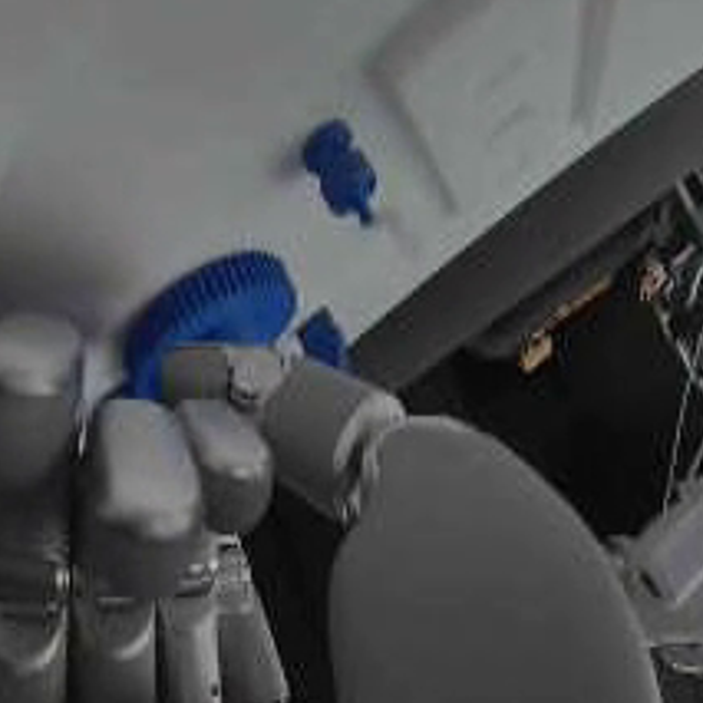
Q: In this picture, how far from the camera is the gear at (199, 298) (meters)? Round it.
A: ~0.12 meters
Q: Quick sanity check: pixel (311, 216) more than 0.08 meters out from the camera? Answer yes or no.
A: yes
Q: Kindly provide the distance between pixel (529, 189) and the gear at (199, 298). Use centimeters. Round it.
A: ~19 centimeters
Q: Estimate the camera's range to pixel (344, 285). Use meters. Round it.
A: ~0.20 meters
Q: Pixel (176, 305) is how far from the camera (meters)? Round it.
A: ~0.12 meters
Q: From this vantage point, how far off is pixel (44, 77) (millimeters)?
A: ~54 millimeters
